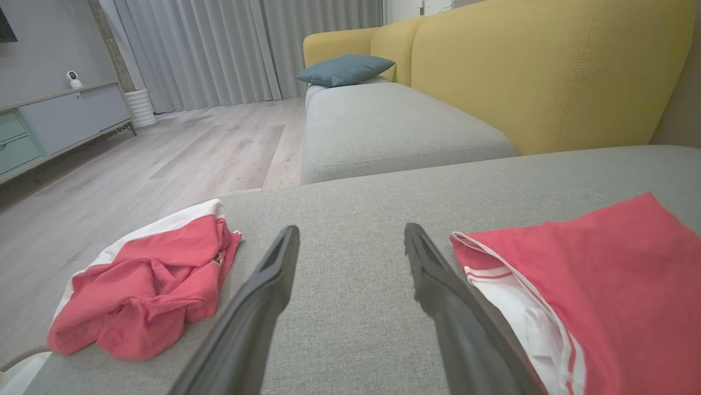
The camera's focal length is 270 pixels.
**Question:** What's the camera's distance to pixel <385, 332>?
**Answer:** 0.7 ft

**Question:** Find the distance between pixel <222, 163> and the camera.
**Answer:** 5.5 ft

**Question:** So how far away from us is pixel <266, 45> in this picture?
**Answer:** 10.6 ft

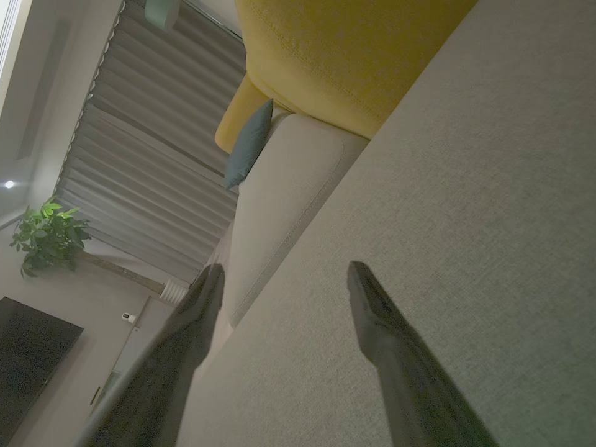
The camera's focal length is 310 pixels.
**Question:** What's the camera's distance to pixel <583, 59>?
**Answer:** 0.7 ft

**Question:** Find the distance between pixel <48, 405> and the camera.
**Answer:** 6.9 ft

**Question:** So how far away from us is pixel <200, 97> in this picture?
**Answer:** 11.7 ft

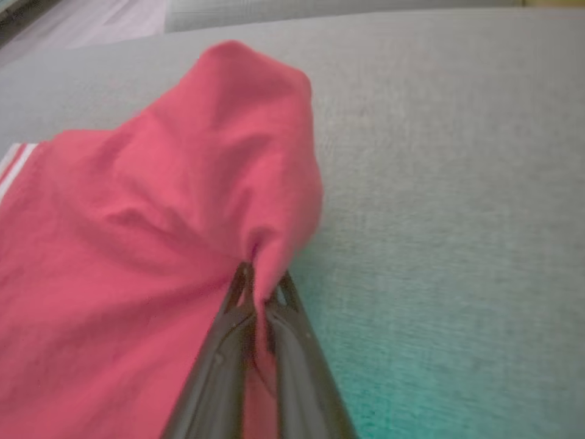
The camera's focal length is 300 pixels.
**Question:** What's the camera's distance to pixel <497, 164>?
**Answer:** 0.5 ft

**Question:** Find the distance between pixel <492, 171> and the camera.
**Answer:** 0.5 ft

**Question:** So how far away from us is pixel <537, 336> in this picture?
**Answer:** 0.4 ft

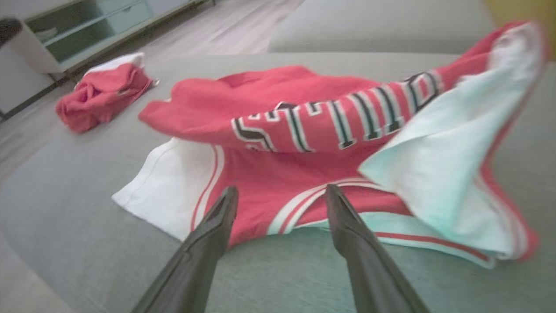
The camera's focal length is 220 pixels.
**Question:** What's the camera's distance to pixel <415, 194>?
**Answer:** 0.5 ft

**Question:** Find the distance between pixel <380, 239> and the camera.
**Answer:** 0.5 ft

**Question:** So how far away from us is pixel <93, 123> in this picture?
**Answer:** 1.2 ft

